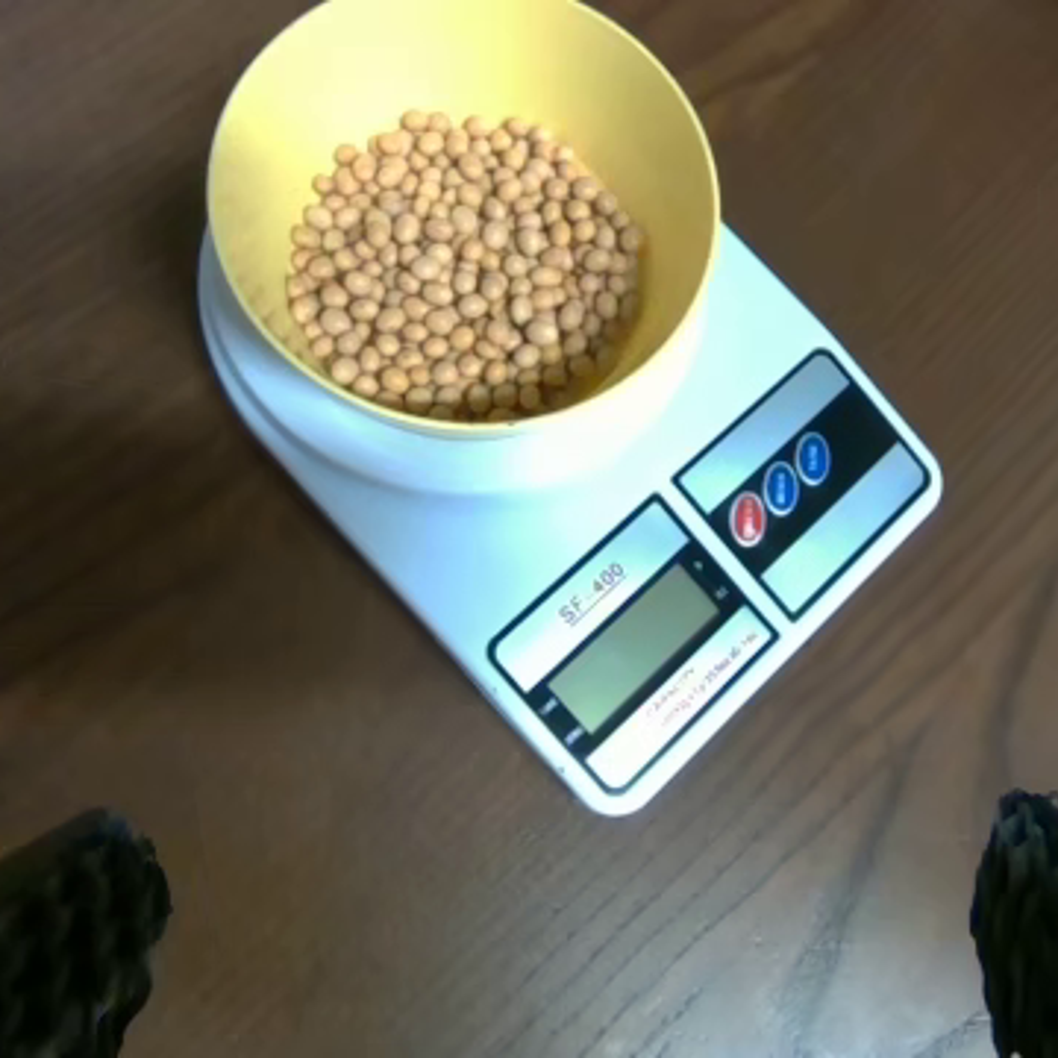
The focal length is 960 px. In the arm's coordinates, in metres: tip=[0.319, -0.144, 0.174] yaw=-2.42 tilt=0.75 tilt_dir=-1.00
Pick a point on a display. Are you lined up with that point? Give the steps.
Display: pixel (636, 645)
Going straight down, the gripper lands at: (481, 831)
Error right in the picture ≈ 0.041 m
Error up in the picture ≈ 0.051 m
Picture right, in the arm's axes = (cos(yaw), sin(yaw)) = (cos(-2.42), sin(-2.42)) = (-0.751, -0.661)
Picture up, in the arm's axes = (-sin(yaw), cos(yaw)) = (0.661, -0.751)
Move = error right × picture right + error up × picture up = 0.041 × (-0.751, -0.661) + 0.051 × (0.661, -0.751) = (0.003, -0.065) m
Target = tip + move = (0.319, -0.144) + (0.003, -0.065) = (0.322, -0.209) m
Length of the move = √(0.003² + (-0.065)²) = 0.065 m
Lined up (within 0.02 m)? 0.065 ≥ 0.02, so no
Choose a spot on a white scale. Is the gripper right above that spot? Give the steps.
White scale: pixel (621, 562)
Going straight down, the gripper lands at: (481, 831)
Error right in the picture ≈ 0.036 m
Error up in the picture ≈ 0.074 m
Picture right, in the arm's axes = (cos(yaw), sin(yaw)) = (cos(-2.42), sin(-2.42)) = (-0.751, -0.661)
Picture up, in the arm's axes = (-sin(yaw), cos(yaw)) = (0.661, -0.751)
Move = error right × picture right + error up × picture up = 0.036 × (-0.751, -0.661) + 0.074 × (0.661, -0.751) = (0.022, -0.079) m
Target = tip + move = (0.319, -0.144) + (0.022, -0.079) = (0.341, -0.223) m
Length of the move = √(0.022² + (-0.079)²) = 0.082 m
Lined up (within 0.02 m)? 0.082 ≥ 0.02, so no
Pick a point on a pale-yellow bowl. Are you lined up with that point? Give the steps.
Pale-yellow bowl: pixel (530, 60)
Going straight down, the gripper lands at: (481, 831)
Error right in the picture ≈ 0.002 m
Error up in the picture ≈ 0.198 m
Picture right, in the arm's axes = (cos(yaw), sin(yaw)) = (cos(-2.42), sin(-2.42)) = (-0.751, -0.661)
Picture up, in the arm's axes = (-sin(yaw), cos(yaw)) = (0.661, -0.751)
Move = error right × picture right + error up × picture up = 0.002 × (-0.751, -0.661) + 0.198 × (0.661, -0.751) = (0.129, -0.150) m
Target = tip + move = (0.319, -0.144) + (0.129, -0.150) = (0.448, -0.294) m
Length of the move = √(0.129² + (-0.150)²) = 0.198 m
Lined up (within 0.02 m)? 0.198 ≥ 0.02, so no
